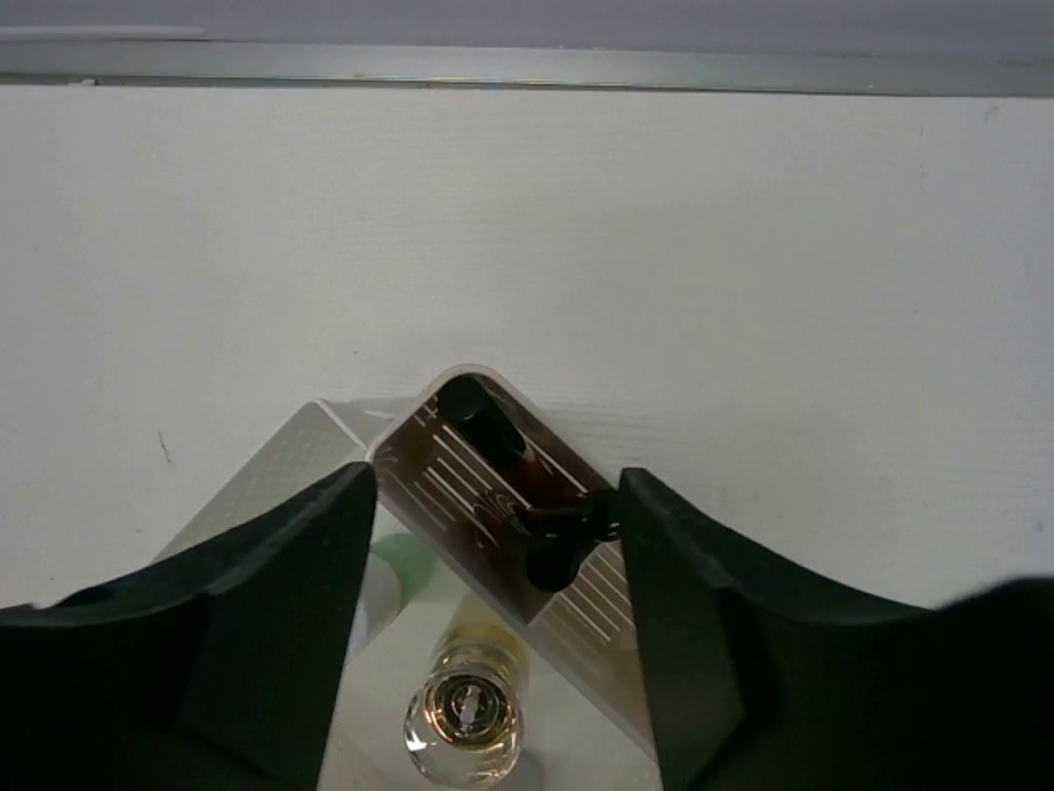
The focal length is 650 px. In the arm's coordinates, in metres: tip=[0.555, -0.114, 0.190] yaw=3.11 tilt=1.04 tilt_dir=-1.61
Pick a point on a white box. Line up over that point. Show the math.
White box: pixel (274, 480)
Where the gripper would land: (498, 484)
Error right in the picture ~ -0.081 m
Error up in the picture ~ 0.002 m
Picture right, in the arm's axes = (cos(yaw), sin(yaw)) = (cos(3.11), sin(3.11)) = (-1.000, 0.032)
Picture up, in the arm's axes = (-sin(yaw), cos(yaw)) = (-0.032, -1.000)
Move = error right * picture right + error up * picture up = -0.081 * (-1.000, 0.032) + 0.002 * (-0.032, -1.000) = (0.081, -0.005) m
Goal = tip + move = (0.555, -0.114) + (0.081, -0.005) = (0.636, -0.119) m
Length of the move = sqrt(0.081**2 + (-0.005)**2) = 0.081 m
Lined up before moving (within 0.02 m)? 0.081 >= 0.02, so no
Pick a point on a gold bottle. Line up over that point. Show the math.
Gold bottle: pixel (466, 717)
Where the gripper would land: (498, 484)
Error right in the picture ~ -0.010 m
Error up in the picture ~ -0.071 m
Picture right, in the arm's axes = (cos(yaw), sin(yaw)) = (cos(3.11), sin(3.11)) = (-1.000, 0.032)
Picture up, in the arm's axes = (-sin(yaw), cos(yaw)) = (-0.032, -1.000)
Move = error right * picture right + error up * picture up = -0.010 * (-1.000, 0.032) + (-0.071) * (-0.032, -1.000) = (0.012, 0.071) m
Goal = tip + move = (0.555, -0.114) + (0.012, 0.071) = (0.567, -0.043) m
Length of the move = sqrt(0.012**2 + 0.071**2) = 0.072 m
Lined up before moving (within 0.02 m)? 0.072 >= 0.02, so no
